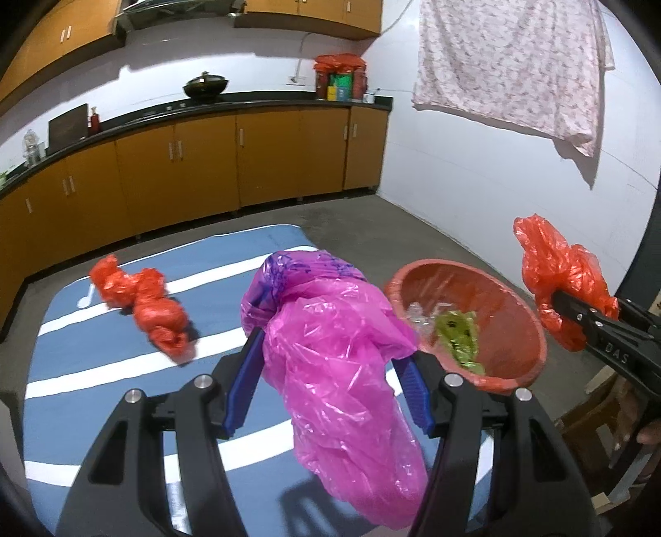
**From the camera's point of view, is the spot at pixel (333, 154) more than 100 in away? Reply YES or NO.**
NO

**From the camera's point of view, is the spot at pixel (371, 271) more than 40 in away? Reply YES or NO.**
YES

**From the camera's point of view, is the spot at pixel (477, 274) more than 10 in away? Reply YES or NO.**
YES

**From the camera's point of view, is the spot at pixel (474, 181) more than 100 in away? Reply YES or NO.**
NO

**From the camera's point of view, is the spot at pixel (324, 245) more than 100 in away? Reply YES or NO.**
NO

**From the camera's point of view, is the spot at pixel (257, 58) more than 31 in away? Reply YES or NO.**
YES

